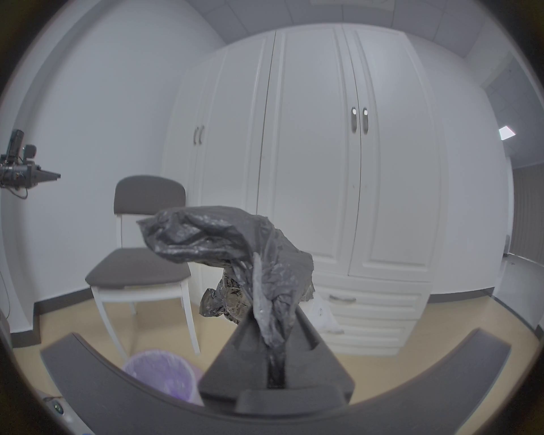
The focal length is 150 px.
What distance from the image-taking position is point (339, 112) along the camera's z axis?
48.2 cm

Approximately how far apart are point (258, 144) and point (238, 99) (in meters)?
0.315

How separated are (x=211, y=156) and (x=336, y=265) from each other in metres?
0.777

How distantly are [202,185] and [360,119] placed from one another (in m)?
0.799

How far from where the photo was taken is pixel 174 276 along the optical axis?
0.424 meters

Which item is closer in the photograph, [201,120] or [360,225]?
[360,225]

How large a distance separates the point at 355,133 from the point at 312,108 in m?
0.206

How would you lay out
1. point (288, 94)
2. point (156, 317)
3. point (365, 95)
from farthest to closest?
point (156, 317) → point (288, 94) → point (365, 95)

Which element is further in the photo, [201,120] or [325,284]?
[201,120]

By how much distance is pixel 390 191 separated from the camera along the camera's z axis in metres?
0.446

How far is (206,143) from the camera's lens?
0.711 m

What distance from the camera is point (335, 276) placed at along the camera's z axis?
524mm

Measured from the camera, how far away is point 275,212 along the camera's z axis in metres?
0.600

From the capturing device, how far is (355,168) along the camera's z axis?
1.595 ft

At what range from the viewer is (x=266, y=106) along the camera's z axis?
58.4 centimetres

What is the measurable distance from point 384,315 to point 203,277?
0.924 metres

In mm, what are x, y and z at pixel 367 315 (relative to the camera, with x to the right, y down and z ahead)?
(399, 405, 475)

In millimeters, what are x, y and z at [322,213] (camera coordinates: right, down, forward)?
(191, -16, 539)

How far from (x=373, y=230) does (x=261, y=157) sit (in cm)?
53.9

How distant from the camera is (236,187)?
2.155ft

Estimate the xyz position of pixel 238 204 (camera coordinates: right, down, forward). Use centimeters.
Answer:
(-15.1, -5.9, 64.6)

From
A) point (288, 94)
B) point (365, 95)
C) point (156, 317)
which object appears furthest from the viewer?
point (156, 317)

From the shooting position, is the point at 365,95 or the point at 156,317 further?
the point at 156,317
